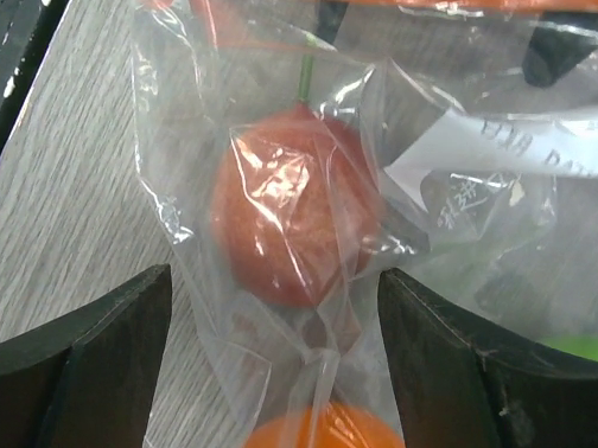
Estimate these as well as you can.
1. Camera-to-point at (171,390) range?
~20.1 centimetres
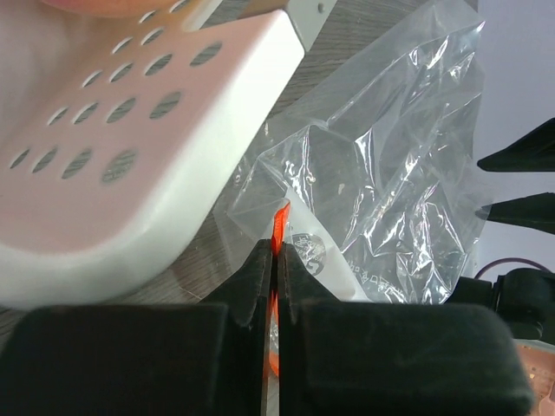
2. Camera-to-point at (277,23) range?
~6.3 centimetres
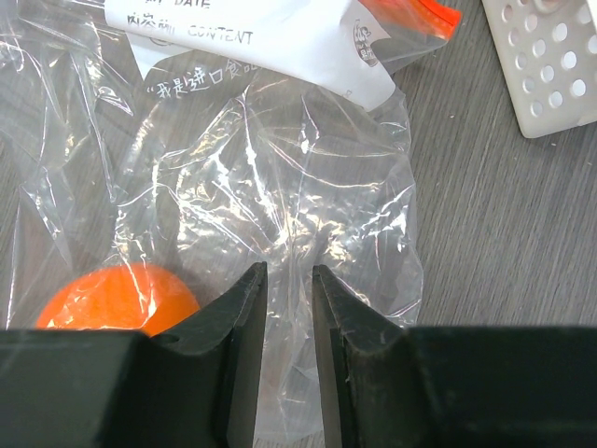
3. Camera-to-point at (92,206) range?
~22.1 centimetres
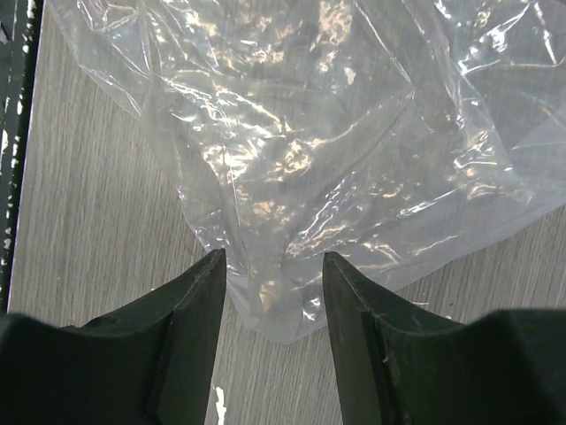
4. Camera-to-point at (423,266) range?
~22.7 centimetres
